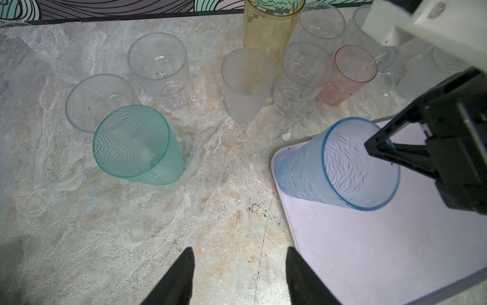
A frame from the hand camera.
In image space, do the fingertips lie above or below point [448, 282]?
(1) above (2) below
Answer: (1)
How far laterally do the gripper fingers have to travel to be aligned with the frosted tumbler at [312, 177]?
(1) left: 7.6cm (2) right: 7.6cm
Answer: (2)
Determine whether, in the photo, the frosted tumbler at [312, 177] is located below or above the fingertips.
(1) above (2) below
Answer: (1)
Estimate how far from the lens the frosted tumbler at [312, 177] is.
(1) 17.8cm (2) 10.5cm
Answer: (1)
